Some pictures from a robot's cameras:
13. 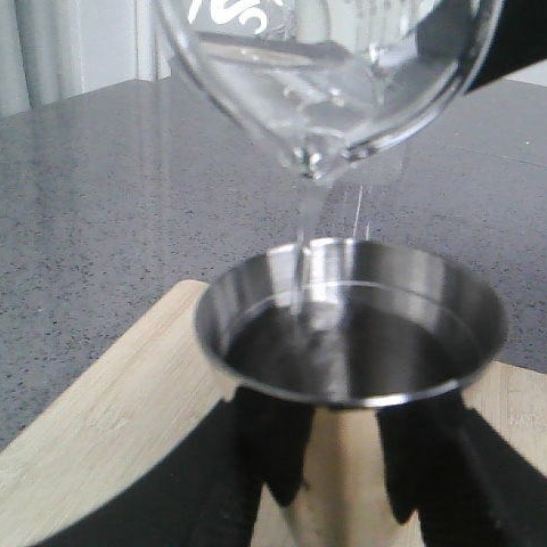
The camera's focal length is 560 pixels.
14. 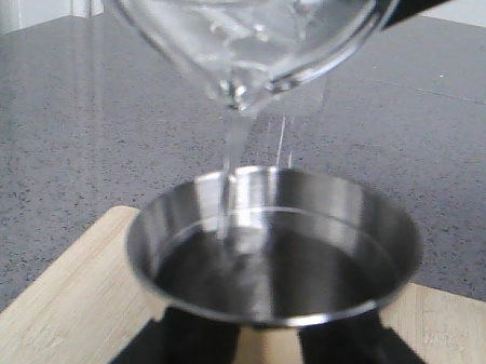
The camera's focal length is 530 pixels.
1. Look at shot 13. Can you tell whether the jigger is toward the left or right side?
right
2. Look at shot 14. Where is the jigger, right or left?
right
